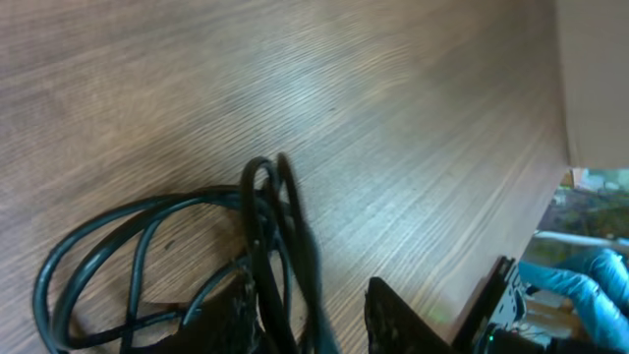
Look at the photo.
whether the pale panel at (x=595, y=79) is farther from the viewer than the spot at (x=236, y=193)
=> Yes.
